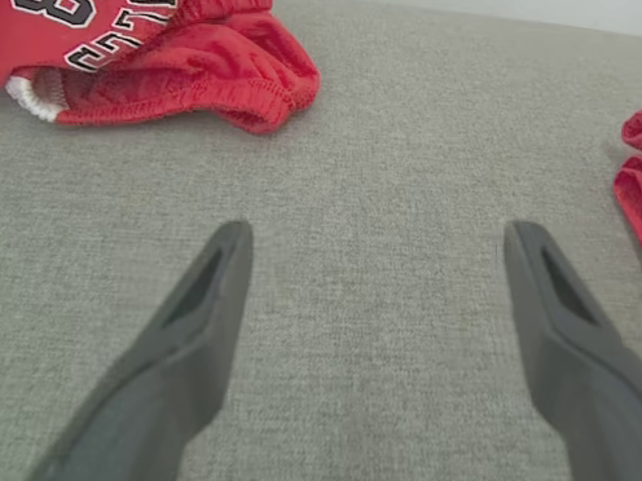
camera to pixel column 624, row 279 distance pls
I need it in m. 0.212 m
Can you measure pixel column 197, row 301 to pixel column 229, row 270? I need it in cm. 0.7 cm
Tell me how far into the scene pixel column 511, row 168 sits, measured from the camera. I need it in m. 0.250 m
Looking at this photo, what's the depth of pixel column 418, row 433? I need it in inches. 6.8 in
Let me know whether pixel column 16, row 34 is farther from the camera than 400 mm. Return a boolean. False
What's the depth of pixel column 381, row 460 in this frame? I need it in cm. 16.7 cm
